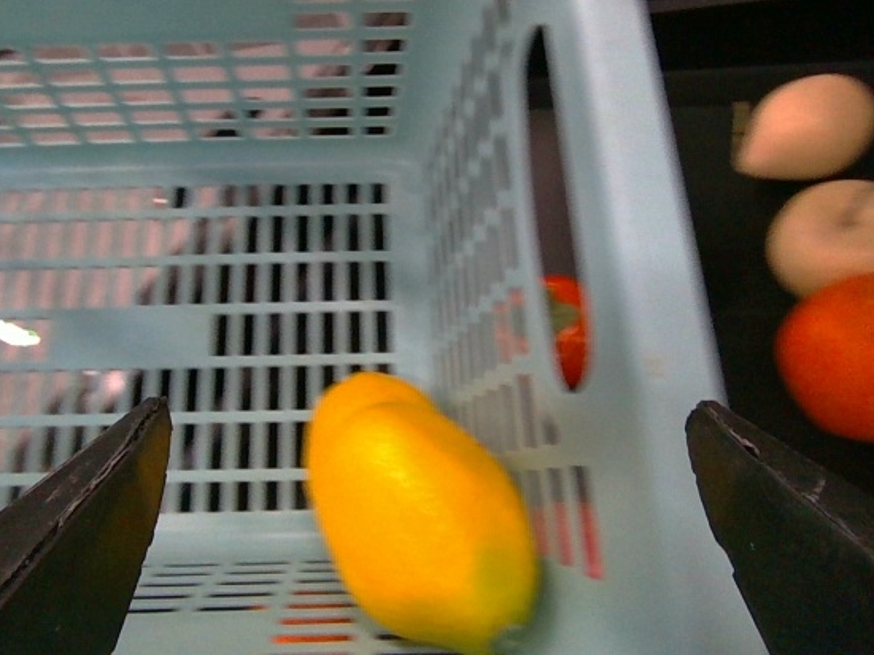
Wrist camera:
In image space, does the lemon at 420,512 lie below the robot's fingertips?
yes
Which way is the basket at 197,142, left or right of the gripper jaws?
left
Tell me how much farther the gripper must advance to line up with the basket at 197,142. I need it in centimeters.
roughly 25.3 centimeters
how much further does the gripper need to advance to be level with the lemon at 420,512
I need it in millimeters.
roughly 57 millimeters
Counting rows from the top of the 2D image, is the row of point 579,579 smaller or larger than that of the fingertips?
larger
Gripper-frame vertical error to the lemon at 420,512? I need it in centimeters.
down 9.0 centimeters
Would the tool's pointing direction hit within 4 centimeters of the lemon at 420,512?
no
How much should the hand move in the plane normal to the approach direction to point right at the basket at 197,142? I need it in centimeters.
left 10.2 centimeters, then down 3.5 centimeters
